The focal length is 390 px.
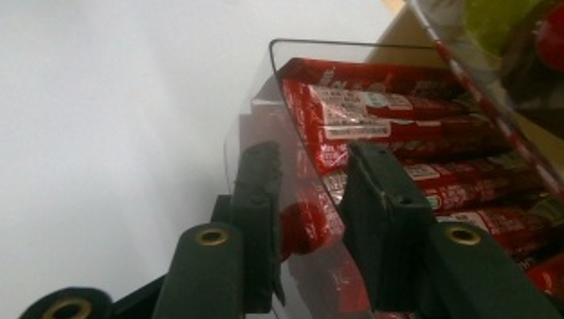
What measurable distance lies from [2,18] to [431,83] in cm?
21.9

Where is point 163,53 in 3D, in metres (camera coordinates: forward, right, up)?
(0.231, -0.071, 0.064)

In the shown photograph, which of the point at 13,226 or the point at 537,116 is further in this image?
the point at 13,226

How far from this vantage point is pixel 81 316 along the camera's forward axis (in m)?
0.06

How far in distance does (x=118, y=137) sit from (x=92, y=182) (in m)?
0.03

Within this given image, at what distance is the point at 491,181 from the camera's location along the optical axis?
16.9 centimetres

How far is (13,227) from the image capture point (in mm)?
146

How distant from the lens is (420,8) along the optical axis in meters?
0.15

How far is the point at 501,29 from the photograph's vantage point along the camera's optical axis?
0.13 metres

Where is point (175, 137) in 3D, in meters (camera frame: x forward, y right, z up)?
(0.200, -0.055, 0.011)

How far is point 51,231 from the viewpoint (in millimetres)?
151

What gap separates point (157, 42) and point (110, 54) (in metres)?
0.03

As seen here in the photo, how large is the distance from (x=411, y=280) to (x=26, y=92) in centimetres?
18.7

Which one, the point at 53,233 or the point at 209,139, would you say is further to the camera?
the point at 209,139

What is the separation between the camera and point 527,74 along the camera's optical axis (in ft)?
0.37

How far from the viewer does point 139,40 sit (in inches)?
9.06

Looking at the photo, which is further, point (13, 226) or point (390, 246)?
point (13, 226)
